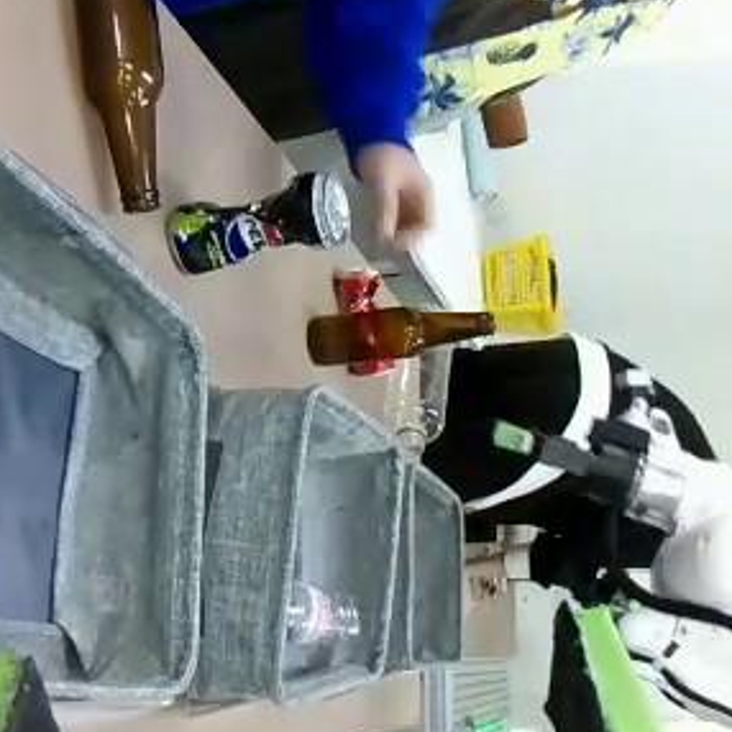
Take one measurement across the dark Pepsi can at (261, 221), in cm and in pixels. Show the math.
Actual size ≈ 13.9 cm
Edge pixels: (167, 242), (349, 203)
Size in the image = √((349 − 167)² + (242 − 203)²) = 186 px
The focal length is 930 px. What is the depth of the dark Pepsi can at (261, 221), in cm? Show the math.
Depth = focal length × actual size / size in the image = 930 × 13.9 / 186 = 69.5 cm
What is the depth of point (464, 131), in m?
1.980
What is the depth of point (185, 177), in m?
0.718
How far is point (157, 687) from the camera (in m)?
0.455
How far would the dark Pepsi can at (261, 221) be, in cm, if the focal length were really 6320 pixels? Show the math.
Depth = focal length × actual size / size in the image = 6320 × 13.9 / 186 = 472.3 cm
